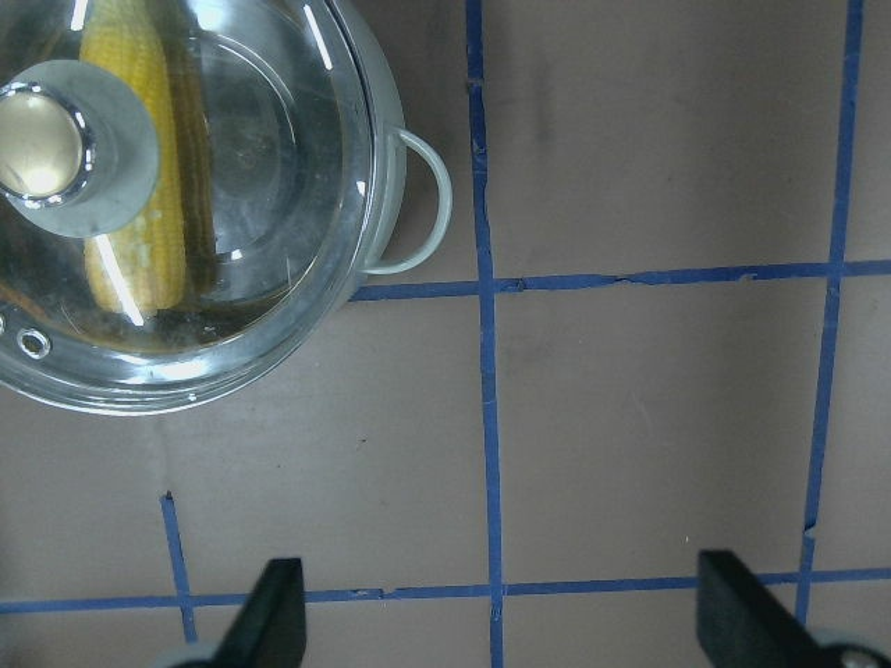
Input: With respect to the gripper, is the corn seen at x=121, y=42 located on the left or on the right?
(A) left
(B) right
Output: A
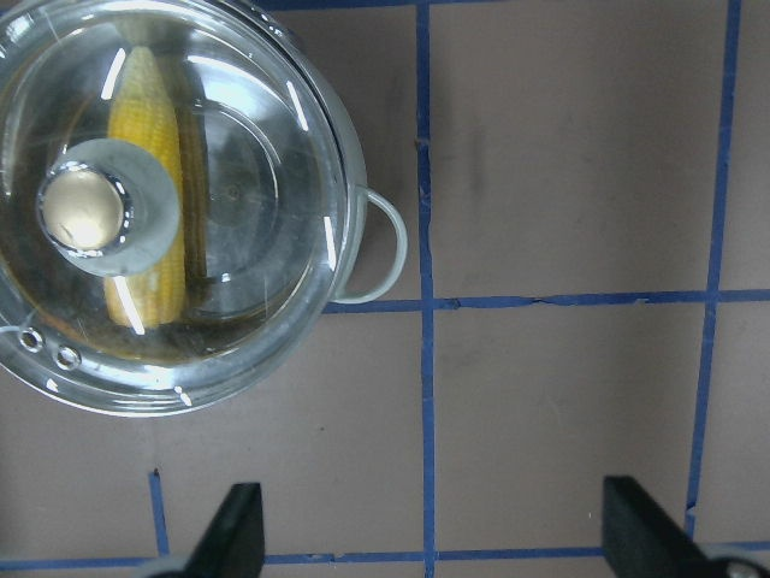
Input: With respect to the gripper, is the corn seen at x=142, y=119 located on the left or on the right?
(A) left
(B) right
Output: A
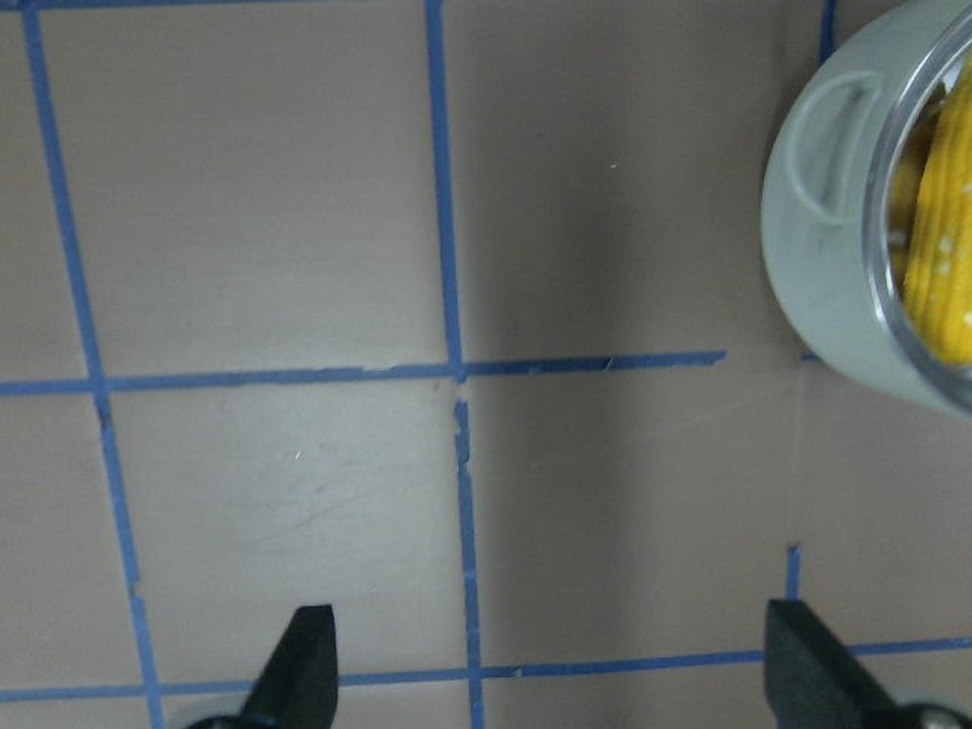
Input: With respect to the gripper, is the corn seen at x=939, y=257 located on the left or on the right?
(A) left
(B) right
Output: B
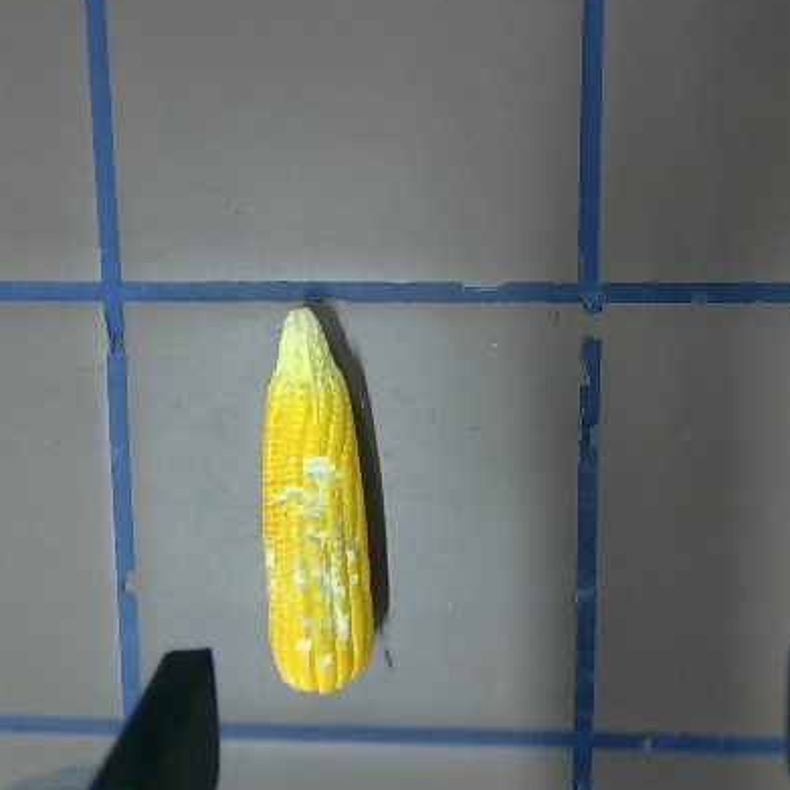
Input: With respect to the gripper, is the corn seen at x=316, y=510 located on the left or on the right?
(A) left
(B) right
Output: A
